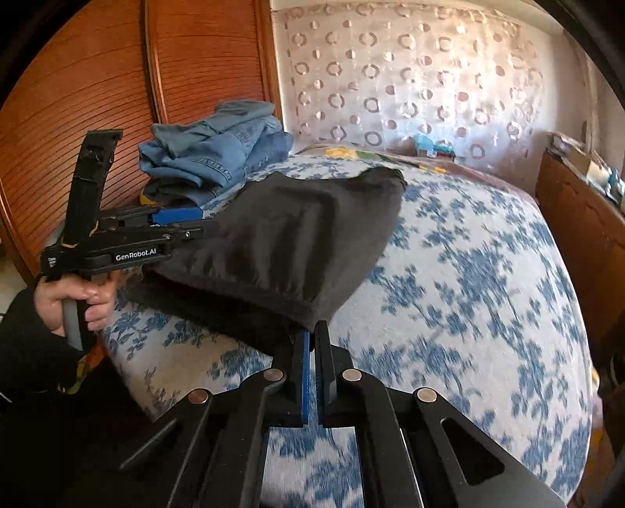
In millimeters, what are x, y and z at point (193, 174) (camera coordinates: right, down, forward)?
(-170, -139, 311)

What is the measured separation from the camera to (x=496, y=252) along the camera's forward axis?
0.220 metres

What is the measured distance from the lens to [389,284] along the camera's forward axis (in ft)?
0.670

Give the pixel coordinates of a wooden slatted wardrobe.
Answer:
(97,97)

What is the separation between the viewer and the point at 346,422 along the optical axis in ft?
0.220

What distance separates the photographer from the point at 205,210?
1.128 ft

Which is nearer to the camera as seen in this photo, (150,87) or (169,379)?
(169,379)

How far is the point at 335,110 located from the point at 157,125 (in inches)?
77.42

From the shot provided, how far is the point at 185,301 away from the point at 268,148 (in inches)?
13.08

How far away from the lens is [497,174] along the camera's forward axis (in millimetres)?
1446

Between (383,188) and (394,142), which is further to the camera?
(394,142)

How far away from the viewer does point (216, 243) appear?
0.744 ft

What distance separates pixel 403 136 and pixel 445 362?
2.086 m

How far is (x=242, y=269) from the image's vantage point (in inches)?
7.74

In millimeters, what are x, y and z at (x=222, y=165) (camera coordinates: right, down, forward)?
(-128, -154, 323)

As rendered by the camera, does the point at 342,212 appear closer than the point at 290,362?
No

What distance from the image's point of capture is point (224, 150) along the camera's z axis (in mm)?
328

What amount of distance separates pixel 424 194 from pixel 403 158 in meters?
1.111
